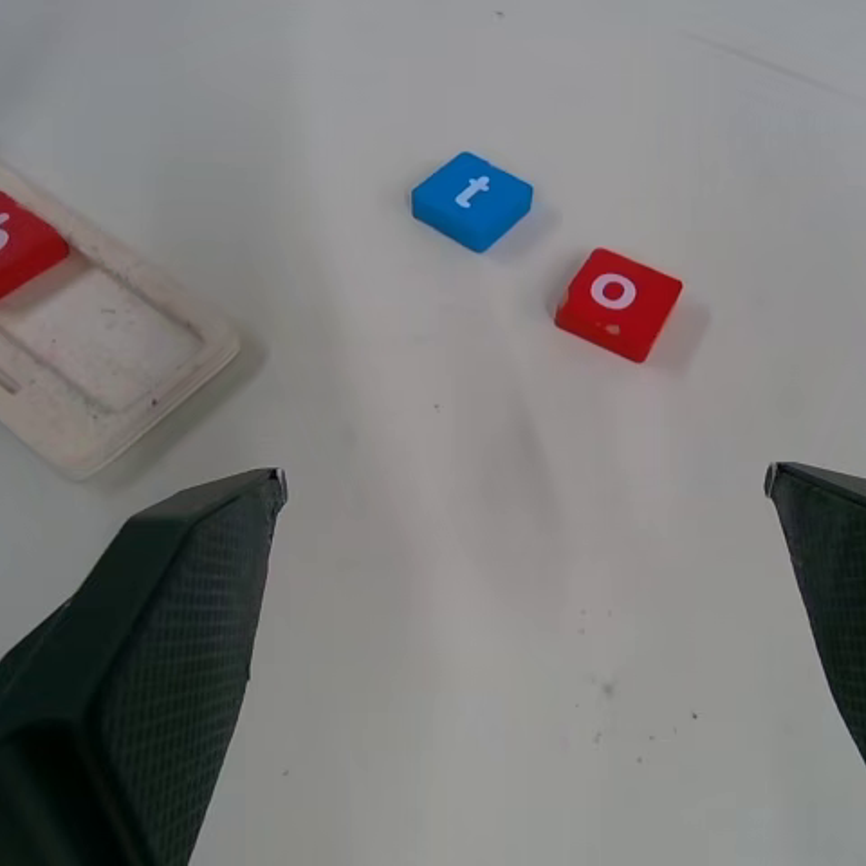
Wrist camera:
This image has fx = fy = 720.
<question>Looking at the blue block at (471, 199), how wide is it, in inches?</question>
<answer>I'd estimate 1.3 inches.</answer>
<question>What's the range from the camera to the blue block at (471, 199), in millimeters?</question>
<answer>Its depth is about 241 millimeters.</answer>
